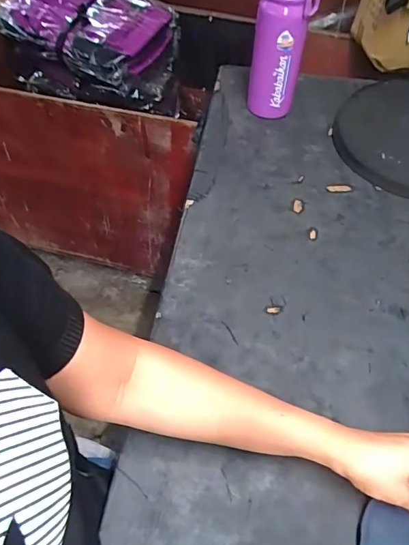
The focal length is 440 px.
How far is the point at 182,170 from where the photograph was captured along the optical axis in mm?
1129

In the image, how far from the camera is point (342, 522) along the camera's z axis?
0.385m

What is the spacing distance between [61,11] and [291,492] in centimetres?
139.7

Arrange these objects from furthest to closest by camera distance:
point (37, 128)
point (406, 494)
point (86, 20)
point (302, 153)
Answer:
point (86, 20)
point (37, 128)
point (302, 153)
point (406, 494)

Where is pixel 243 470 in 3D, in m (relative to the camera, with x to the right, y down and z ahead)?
(0.037, 0.189, 0.413)

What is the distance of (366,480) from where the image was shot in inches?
14.59

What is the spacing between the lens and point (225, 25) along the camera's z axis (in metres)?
1.423

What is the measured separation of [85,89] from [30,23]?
22.4 cm

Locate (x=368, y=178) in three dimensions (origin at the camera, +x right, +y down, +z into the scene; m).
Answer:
(0.253, -0.144, 0.682)

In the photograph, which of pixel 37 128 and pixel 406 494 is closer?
pixel 406 494

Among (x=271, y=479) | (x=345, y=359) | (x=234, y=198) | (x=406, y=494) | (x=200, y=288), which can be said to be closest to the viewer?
(x=406, y=494)

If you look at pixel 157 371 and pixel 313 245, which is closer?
pixel 157 371

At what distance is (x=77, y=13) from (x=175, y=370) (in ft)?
4.238

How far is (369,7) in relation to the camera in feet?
4.056

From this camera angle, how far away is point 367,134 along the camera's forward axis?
731mm

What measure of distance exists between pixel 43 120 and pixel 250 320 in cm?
88.1

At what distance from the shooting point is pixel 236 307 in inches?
20.66

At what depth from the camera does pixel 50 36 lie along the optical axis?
4.196ft

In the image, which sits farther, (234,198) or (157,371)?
(234,198)

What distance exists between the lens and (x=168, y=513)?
1.273 ft

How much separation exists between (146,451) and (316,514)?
0.167m

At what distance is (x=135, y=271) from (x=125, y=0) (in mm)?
844

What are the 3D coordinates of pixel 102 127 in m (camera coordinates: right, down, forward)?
(-0.251, -0.357, 1.095)
